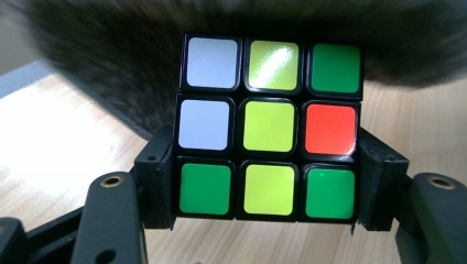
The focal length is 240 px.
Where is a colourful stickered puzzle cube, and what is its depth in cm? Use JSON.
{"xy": [270, 96], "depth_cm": 8.2}
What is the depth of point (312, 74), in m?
0.082
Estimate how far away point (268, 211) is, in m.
0.082
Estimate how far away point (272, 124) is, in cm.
8.2
